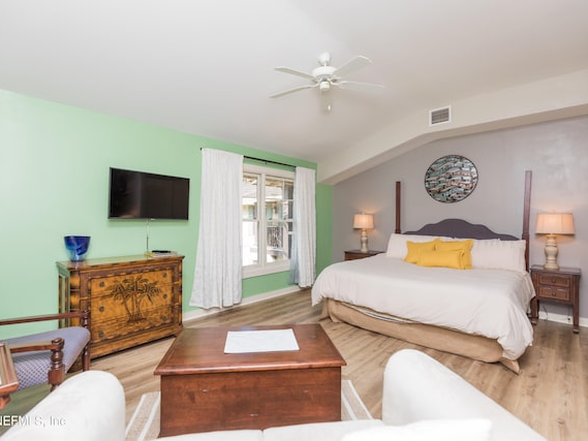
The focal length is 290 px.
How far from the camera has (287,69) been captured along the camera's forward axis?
2.22 metres

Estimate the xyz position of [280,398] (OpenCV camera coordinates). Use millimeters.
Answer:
(-73, 941, 1556)

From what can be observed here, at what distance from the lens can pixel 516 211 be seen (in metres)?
4.07

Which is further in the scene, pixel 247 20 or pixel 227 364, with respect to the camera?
pixel 247 20

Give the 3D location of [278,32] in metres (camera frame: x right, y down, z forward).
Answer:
(-0.13, -1.56, 2.43)

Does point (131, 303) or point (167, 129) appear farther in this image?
point (167, 129)

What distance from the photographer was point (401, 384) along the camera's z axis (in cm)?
113

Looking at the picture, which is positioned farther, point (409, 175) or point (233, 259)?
point (409, 175)

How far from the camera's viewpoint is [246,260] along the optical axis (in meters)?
4.61

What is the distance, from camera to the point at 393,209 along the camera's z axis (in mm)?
5159

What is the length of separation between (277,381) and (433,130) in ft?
12.7

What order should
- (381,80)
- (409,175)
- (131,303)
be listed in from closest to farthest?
1. (131,303)
2. (381,80)
3. (409,175)

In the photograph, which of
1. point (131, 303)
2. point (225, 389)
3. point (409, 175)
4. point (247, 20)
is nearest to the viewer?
point (225, 389)

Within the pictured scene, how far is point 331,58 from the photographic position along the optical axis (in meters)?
2.82

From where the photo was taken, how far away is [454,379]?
1.07 m

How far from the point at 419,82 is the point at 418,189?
1.91 metres

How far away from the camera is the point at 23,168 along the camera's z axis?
8.16 feet

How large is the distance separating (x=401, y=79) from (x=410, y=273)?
7.12ft

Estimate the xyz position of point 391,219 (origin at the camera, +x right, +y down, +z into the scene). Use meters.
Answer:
(1.68, -0.02, 5.19)

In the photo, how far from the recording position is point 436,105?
4.05 m

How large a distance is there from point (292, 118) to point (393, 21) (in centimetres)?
167

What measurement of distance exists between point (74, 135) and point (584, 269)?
19.0ft

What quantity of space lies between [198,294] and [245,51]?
282 centimetres
